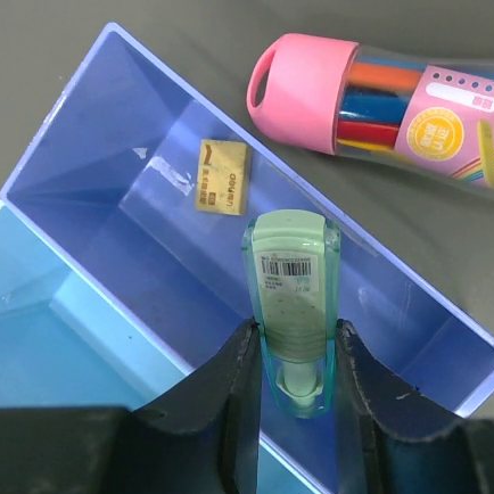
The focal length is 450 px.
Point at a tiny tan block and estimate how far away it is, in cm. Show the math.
Pixel: (223, 175)
Edge pixels: (220, 213), (226, 140)
Apparent size = sqrt((226 - 220)^2 + (213 - 140)^2) = 73 px
True size: about 3.2 cm
Distance = focal length * true size / apparent size = 450 * 3.2 / 73 = 19.7 cm
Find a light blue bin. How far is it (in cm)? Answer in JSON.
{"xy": [29, 330], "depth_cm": 21.9}
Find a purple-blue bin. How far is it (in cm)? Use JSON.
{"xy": [108, 92], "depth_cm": 16.4}
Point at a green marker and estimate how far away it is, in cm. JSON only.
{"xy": [291, 268], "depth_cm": 12.4}
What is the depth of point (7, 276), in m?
0.192
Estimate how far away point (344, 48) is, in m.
0.163
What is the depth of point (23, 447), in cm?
3.2
